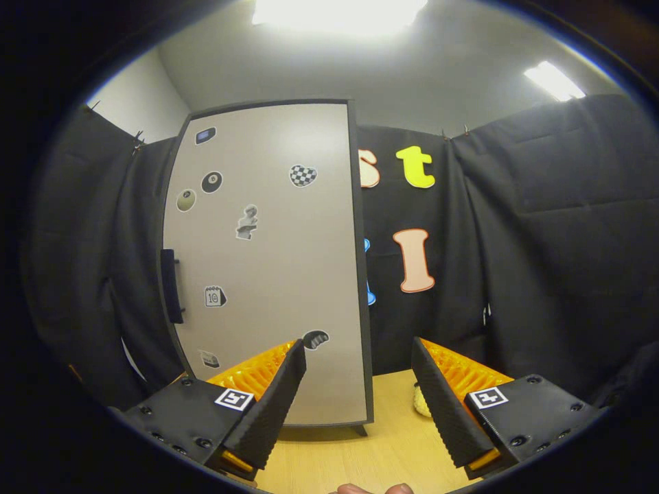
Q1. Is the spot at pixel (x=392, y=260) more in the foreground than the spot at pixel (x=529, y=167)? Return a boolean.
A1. False

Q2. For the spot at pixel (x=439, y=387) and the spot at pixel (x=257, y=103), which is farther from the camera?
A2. spot at pixel (x=257, y=103)

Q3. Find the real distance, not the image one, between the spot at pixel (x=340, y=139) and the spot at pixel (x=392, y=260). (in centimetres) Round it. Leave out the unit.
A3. 83

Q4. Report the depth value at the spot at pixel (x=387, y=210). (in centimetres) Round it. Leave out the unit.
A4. 111

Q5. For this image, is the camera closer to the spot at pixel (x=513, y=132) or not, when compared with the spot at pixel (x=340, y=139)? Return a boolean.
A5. False

